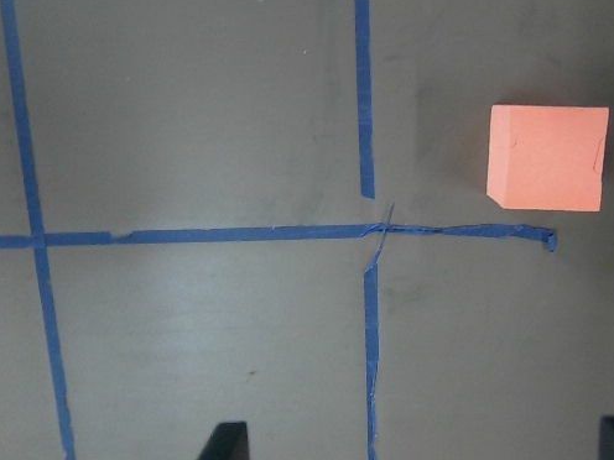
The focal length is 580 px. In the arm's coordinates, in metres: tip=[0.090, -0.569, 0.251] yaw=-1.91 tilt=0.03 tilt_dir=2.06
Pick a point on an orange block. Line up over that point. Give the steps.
Orange block: pixel (546, 149)
Where the gripper would land: (401, 253)
Error right in the image ≈ 0.089 m
Error up in the image ≈ 0.075 m
Image right, in the arm's axes = (cos(yaw), sin(yaw)) = (cos(-1.91), sin(-1.91)) = (-0.333, -0.943)
Image up, in the arm's axes = (-sin(yaw), cos(yaw)) = (0.943, -0.333)
Move = error right × image right + error up × image up = 0.089 × (-0.333, -0.943) + 0.075 × (0.943, -0.333) = (0.041, -0.109) m
Goal = tip + move = (0.090, -0.569) + (0.041, -0.109) = (0.131, -0.678) m
Distance to move = √(0.041² + (-0.109)²) = 0.116 m
Lined up before the move (within 0.02 m)? 0.116 ≥ 0.02, so no
